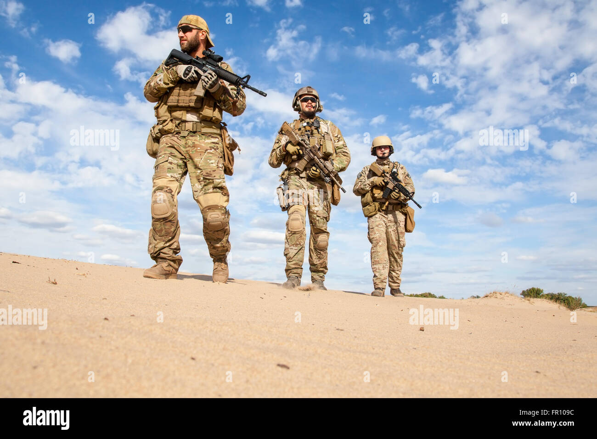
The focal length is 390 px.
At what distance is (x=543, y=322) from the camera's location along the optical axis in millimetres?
4484

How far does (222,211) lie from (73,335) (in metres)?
3.13

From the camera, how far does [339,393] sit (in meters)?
1.31

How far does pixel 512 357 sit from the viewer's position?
7.34ft

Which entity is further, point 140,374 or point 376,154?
point 376,154

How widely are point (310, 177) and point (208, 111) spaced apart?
2.06m

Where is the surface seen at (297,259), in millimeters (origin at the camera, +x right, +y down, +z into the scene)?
(-17, 577, 5715)

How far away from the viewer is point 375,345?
82.8 inches

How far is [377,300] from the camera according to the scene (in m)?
5.31

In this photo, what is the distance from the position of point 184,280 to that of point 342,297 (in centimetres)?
196

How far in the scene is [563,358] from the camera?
7.35 ft

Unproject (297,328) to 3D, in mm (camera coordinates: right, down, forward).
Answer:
(-4, 616, 2230)

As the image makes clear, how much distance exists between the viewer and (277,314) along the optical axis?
9.03ft

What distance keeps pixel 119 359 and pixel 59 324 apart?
1.42 ft

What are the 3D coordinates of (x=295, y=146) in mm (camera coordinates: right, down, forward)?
(-39, -1118, 6000)

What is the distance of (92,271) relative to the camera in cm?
453

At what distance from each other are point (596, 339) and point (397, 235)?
434cm

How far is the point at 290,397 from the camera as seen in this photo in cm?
123

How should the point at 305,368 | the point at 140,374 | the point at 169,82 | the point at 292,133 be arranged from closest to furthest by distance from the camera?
the point at 140,374 → the point at 305,368 → the point at 169,82 → the point at 292,133

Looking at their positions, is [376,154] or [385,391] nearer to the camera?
[385,391]

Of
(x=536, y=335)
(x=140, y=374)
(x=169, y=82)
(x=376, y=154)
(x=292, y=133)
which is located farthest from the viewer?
(x=376, y=154)

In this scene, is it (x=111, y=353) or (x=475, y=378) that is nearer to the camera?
(x=111, y=353)
